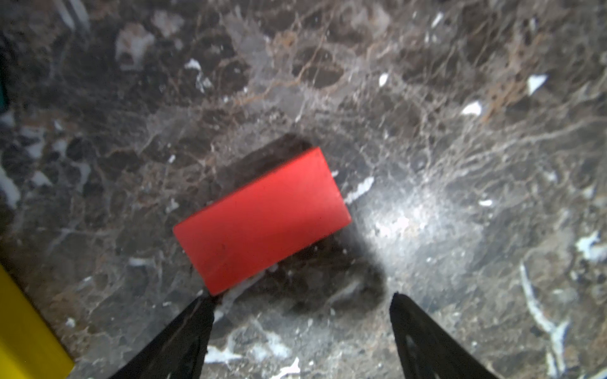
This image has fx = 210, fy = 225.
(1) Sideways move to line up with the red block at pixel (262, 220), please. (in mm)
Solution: left 13 millimetres
